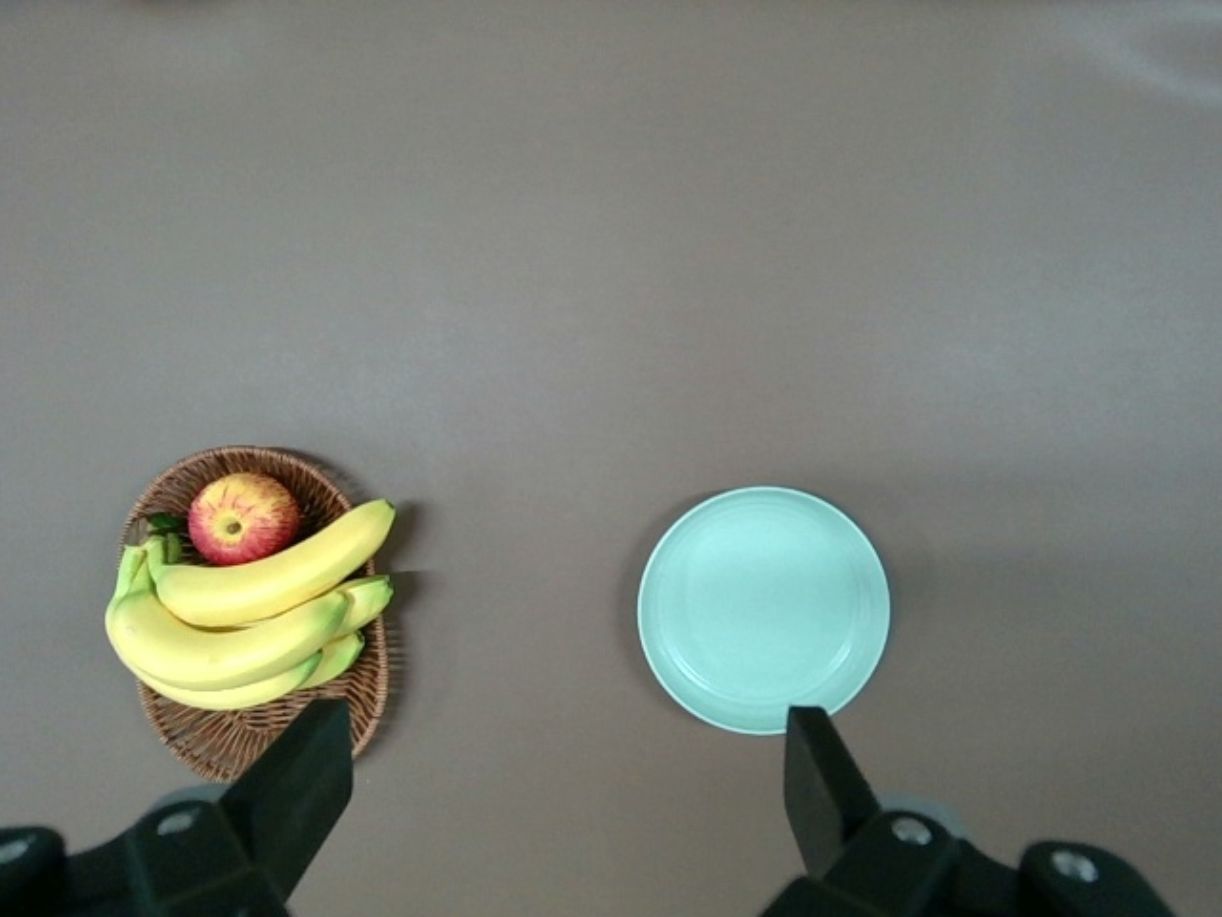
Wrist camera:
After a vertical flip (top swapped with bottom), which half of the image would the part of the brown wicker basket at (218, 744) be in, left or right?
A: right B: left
B
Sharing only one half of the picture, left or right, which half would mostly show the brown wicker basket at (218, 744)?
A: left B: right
A
